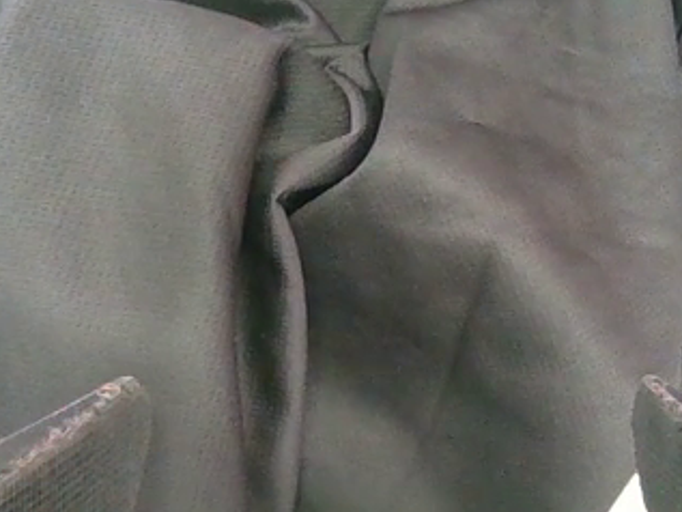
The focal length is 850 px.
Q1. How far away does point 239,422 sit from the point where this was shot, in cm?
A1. roughly 18.5 centimetres

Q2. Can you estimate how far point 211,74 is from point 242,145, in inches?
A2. roughly 0.7 inches

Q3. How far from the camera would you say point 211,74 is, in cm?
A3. roughly 18.5 centimetres

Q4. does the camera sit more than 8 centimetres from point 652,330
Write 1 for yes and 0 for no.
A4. 1

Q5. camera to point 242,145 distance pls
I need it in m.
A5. roughly 0.184 metres

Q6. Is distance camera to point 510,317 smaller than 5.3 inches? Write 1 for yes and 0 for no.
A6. 0

